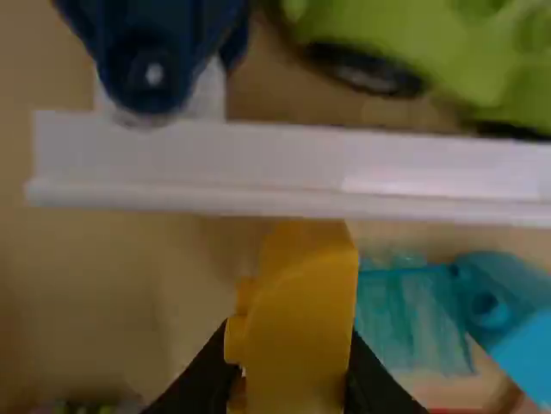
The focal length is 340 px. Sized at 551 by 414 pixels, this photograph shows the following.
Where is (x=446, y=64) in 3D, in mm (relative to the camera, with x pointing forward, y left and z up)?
(74, -36, 32)

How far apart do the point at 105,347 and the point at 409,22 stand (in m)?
0.136

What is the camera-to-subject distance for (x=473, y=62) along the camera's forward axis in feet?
0.250

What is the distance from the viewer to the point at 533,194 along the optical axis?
0.225 ft

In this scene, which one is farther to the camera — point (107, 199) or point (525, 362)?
point (525, 362)

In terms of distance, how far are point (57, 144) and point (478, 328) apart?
0.377 ft

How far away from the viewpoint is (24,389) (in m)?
0.122

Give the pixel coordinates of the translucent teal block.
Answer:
(409, 319)

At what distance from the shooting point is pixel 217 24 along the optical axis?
61mm

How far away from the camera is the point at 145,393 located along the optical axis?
0.127 meters

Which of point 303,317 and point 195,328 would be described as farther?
point 195,328

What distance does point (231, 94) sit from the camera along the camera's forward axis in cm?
9.7

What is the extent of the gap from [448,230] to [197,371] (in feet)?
0.302

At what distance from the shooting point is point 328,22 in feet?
0.233

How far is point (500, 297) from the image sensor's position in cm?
9.5

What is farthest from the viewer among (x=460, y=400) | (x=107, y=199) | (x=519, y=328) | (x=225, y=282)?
(x=460, y=400)

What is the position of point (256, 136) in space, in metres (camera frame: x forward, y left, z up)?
(0.062, 0.005, 0.014)

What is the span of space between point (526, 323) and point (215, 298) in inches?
3.62
